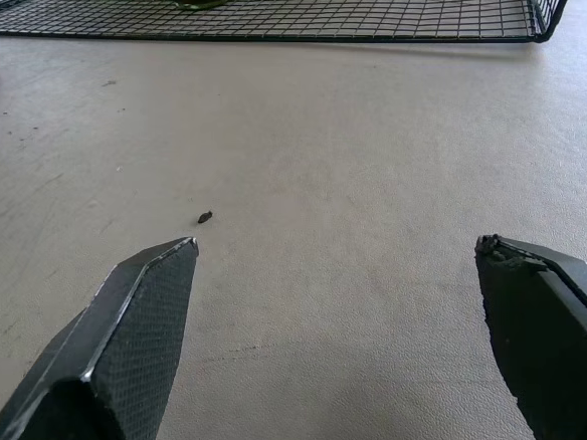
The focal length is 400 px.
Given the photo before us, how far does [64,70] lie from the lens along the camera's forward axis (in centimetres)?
27.3

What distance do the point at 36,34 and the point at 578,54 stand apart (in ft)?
1.302

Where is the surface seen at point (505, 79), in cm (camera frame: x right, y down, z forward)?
(10.9, -7.2, 20.0)

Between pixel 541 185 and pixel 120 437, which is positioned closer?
pixel 120 437

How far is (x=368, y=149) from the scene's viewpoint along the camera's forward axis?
0.560ft

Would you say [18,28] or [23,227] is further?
[18,28]

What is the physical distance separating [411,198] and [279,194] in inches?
1.97

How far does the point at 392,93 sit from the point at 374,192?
78mm

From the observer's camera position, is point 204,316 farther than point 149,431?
Yes

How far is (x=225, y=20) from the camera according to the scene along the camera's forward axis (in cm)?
30.8

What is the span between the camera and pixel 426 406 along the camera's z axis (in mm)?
93

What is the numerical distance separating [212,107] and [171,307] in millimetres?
148

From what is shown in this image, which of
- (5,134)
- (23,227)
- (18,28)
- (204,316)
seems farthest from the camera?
(18,28)

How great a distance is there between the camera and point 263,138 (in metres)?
0.185

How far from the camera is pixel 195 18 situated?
32.0cm

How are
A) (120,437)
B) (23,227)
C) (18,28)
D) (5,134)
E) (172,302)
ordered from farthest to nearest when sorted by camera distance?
(18,28)
(5,134)
(23,227)
(172,302)
(120,437)

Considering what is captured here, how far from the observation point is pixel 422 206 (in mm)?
142

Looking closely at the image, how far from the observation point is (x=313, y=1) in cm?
32.0

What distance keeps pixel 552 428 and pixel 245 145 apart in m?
0.150

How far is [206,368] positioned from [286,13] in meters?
0.281

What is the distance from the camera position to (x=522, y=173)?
0.486 feet

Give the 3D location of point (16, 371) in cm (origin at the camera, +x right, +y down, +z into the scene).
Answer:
(-7.9, 4.3, 11.2)

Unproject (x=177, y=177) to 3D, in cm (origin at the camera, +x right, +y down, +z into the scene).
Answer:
(-5.0, -1.8, 17.1)
